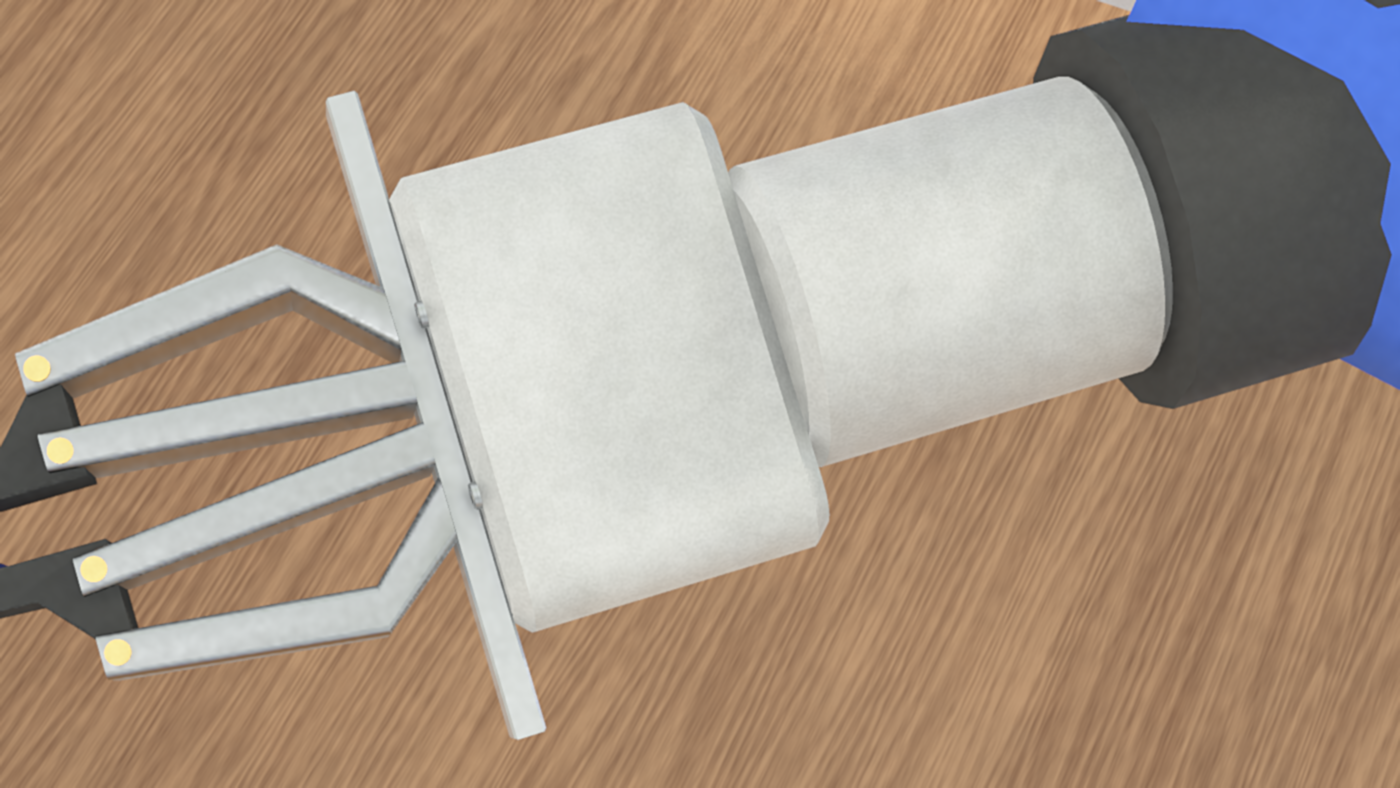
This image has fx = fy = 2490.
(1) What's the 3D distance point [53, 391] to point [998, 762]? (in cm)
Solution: roughly 91.5 centimeters
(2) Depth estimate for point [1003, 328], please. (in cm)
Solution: Approximately 44.9 centimeters.
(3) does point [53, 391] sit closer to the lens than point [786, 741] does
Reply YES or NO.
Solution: YES
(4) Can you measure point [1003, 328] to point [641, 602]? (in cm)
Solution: They're about 91.1 centimeters apart.
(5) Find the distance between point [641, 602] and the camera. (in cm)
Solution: Looks like 134.7 centimeters.
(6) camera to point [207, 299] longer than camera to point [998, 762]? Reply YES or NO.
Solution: NO
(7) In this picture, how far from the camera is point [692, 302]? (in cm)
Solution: 45.1 centimeters or so.
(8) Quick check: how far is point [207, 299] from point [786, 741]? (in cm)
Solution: Close to 89.2 centimeters.
